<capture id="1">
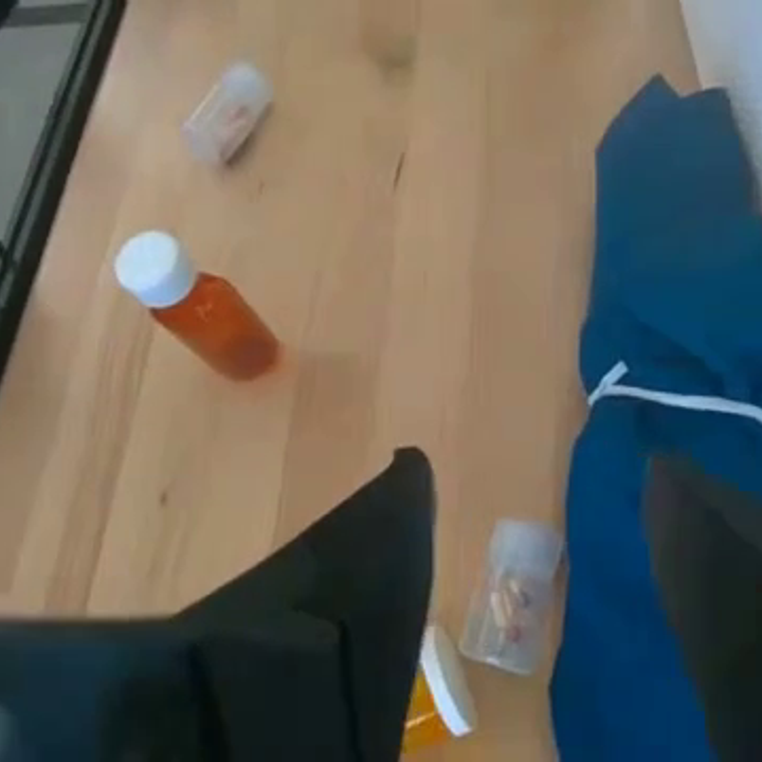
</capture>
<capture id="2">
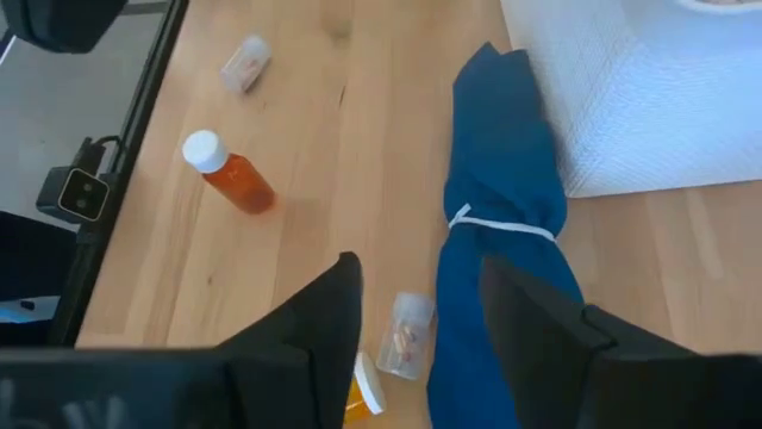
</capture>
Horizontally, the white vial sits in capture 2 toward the left.
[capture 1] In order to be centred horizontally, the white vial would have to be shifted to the right.
